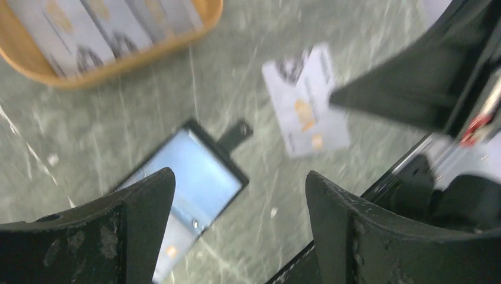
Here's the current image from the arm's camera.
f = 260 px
Q1. If the gripper had to move its fingertip point to the white VIP credit card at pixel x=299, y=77, what x, y, z displacement in cm along the camera axes (x right, y down, z forward) would that be?
A1. (4.6, -7.1, 5.6)

